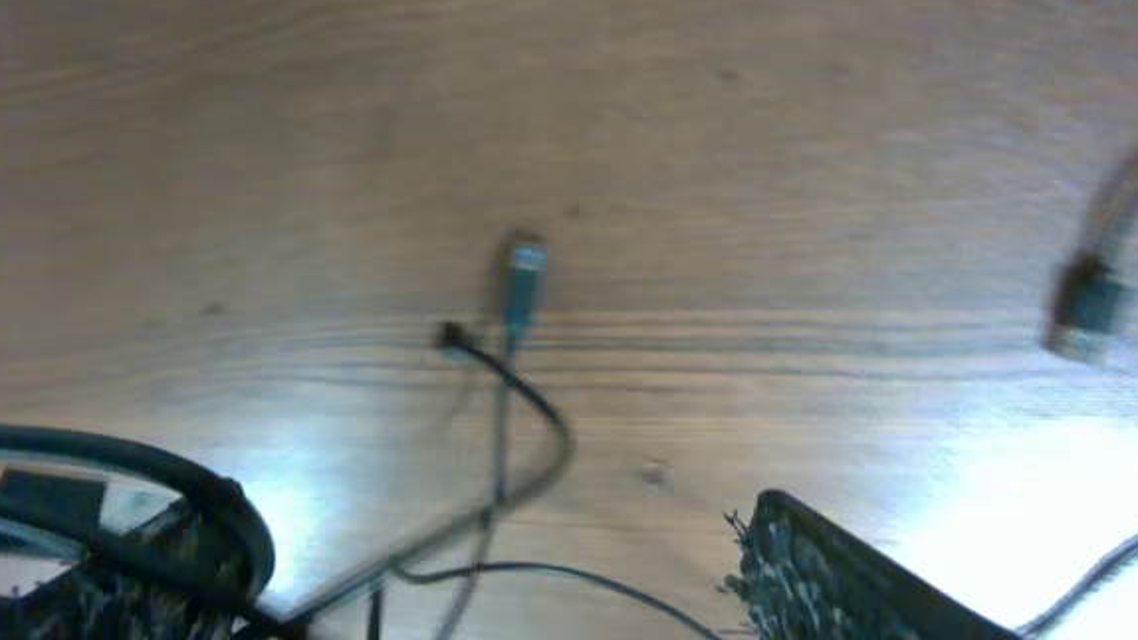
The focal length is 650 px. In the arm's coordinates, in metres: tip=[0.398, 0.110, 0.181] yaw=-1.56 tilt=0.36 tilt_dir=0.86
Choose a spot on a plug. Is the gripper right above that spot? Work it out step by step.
Plug: pixel (1085, 304)
Spot straight below the gripper: (634, 281)
Error right in the picture ≈ 0.158 m
Error up in the picture ≈ 0.002 m
Picture right, in the arm's axes = (cos(yaw), sin(yaw)) = (cos(-1.56), sin(-1.56)) = (0.011, -1.000)
Picture up, in the arm's axes = (-sin(yaw), cos(yaw)) = (1.000, 0.011)
Move = error right · picture right + error up · picture up = 0.158 · (0.011, -1.000) + 0.002 · (1.000, 0.011) = (0.004, -0.158) m
Target = tip + move = (0.398, 0.110) + (0.004, -0.158) = (0.402, -0.048) m
Length of the move = √(0.004² + (-0.158)²) = 0.158 m
Lined up (within 0.02 m)? 0.158 ≥ 0.02, so no
